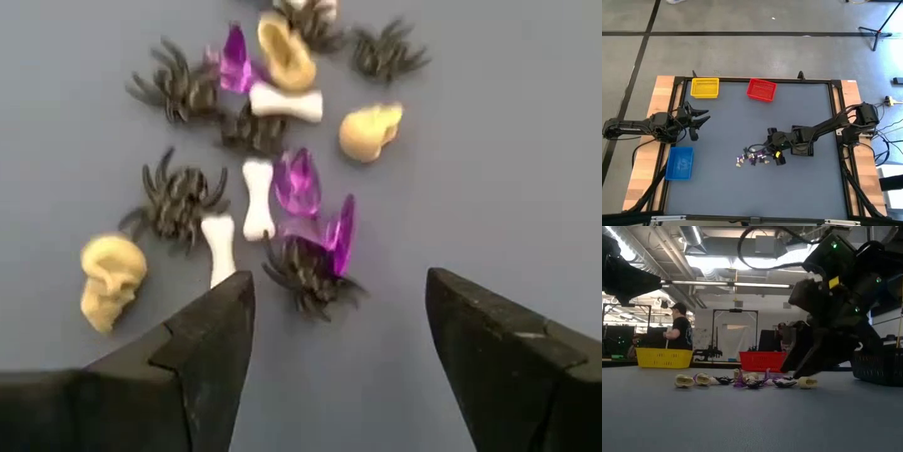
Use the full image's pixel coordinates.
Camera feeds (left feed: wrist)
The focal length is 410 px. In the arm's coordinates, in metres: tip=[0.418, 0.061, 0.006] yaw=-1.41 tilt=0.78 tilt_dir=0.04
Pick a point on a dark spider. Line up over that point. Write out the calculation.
Dark spider: pixel (307, 270)
Where the gripper would land: (333, 304)
Gap right in the image ~ -0.008 m
Gap up in the image ~ 0.009 m
Image right, in the arm's axes = (cos(yaw), sin(yaw)) = (cos(-1.41), sin(-1.41)) = (0.160, -0.987)
Image up, in the arm's axes = (-sin(yaw), cos(yaw)) = (0.987, 0.160)
Move = gap right * image right + gap up * image up = -0.008 * (0.160, -0.987) + 0.009 * (0.987, 0.160) = (0.008, 0.009) m
Target = tip + move = (0.418, 0.061) + (0.008, 0.009) = (0.426, 0.070) m
Length of the move = sqrt(0.008**2 + 0.009**2) = 0.012 m
Lined up to begin with (within 0.02 m)? 0.012 < 0.02, so yes
